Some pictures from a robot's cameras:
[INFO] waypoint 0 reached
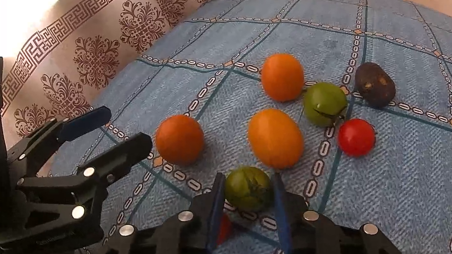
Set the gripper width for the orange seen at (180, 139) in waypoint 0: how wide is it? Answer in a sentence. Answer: The real-world width of the orange seen at (180, 139) in waypoint 0 is close to 3.9 centimeters.
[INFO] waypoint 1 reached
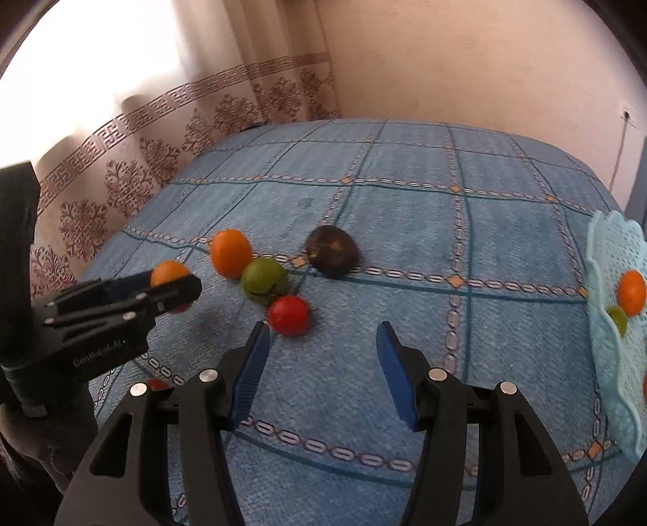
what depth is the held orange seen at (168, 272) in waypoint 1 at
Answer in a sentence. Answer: The held orange seen at (168, 272) in waypoint 1 appears at a camera distance of 15.4 centimeters.
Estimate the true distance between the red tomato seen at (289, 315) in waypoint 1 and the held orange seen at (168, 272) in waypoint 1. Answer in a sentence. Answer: The actual distance between the red tomato seen at (289, 315) in waypoint 1 and the held orange seen at (168, 272) in waypoint 1 is close to 9.3 centimeters.
